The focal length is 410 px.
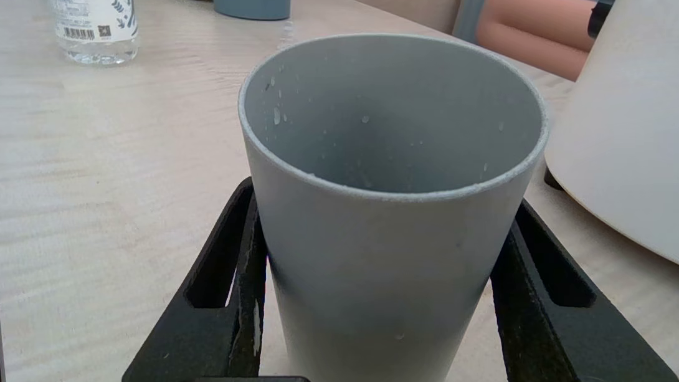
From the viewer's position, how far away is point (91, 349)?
0.149 metres

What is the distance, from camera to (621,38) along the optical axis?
256 mm

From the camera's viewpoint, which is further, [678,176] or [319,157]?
[678,176]

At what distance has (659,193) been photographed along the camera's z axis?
24.3 centimetres

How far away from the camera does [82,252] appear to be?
188mm

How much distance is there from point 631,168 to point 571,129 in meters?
0.050

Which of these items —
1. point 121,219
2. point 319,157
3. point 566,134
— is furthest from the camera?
point 566,134

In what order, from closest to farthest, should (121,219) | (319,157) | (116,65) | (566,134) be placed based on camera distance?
(319,157), (121,219), (566,134), (116,65)

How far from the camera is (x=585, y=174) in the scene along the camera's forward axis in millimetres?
278

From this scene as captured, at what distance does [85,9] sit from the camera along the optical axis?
379 mm

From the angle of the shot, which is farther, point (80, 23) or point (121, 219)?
point (80, 23)

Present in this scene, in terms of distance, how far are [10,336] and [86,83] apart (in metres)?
0.264

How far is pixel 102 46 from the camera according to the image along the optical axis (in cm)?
39.7

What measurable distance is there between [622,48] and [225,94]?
0.300m

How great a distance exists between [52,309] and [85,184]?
0.301 feet

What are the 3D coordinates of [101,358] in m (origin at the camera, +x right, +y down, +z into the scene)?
(-0.088, 0.061, 0.146)

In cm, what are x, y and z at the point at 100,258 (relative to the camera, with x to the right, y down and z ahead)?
(-11.1, 3.1, 18.6)

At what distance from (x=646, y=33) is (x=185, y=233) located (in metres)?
0.286

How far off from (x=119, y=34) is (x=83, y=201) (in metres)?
0.259

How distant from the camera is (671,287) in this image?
0.231 metres

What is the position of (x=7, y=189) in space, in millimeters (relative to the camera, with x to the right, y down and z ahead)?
(-180, -1, 217)

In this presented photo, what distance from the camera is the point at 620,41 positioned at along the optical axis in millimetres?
257

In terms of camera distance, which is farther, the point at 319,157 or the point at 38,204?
the point at 38,204
